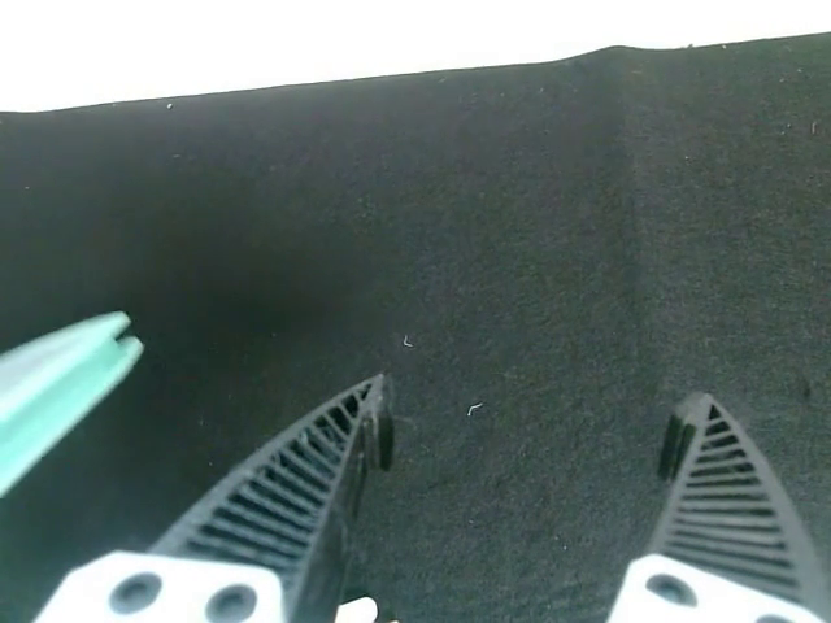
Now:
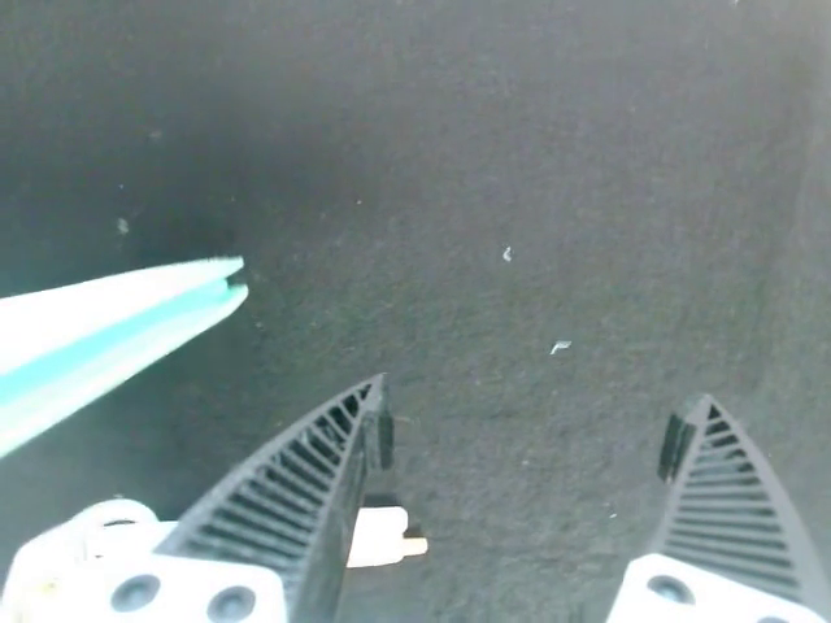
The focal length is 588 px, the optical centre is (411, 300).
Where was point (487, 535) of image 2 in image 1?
[460, 598]
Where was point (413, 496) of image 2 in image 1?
[384, 579]
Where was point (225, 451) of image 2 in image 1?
hidden
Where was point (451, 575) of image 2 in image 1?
out of view
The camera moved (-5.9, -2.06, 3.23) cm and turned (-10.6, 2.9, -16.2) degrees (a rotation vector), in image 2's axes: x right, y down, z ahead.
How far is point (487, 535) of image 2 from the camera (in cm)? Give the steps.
Same point in image 1: (460, 598)
Lens distortion: small
Without the rotation = (460, 598) rotated by (10.6, -2.9, 16.2) degrees = (364, 471)
Parallax in x = 364 - 487 = -123 px
Pixels from centre = 364 - 411 = -47 px
Depth = (focal length × move right - pixels from centre × move ahead) / parallax = (588 × (-5.9) - (-47) × 3.23) / (-123) = (-3469.2 - (-151.81)) / (-123) = -3317.39 / (-123) = 27.0 cm
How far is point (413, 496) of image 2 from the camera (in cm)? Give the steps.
Same point in image 1: (384, 579)
Lens distortion: small
Without the rotation = (384, 579) rotated by (10.6, -2.9, 16.2) degrees = (299, 437)
Parallax in x = 299 - 413 = -114 px
Pixels from centre = 299 - 411 = -112 px
Depth = (focal length × move right - pixels from centre × move ahead) / parallax = (588 × (-5.9) - (-112) × 3.23) / (-114) = (-3469.2 - (-361.76)) / (-114) = -3107.44 / (-114) = 27.3 cm
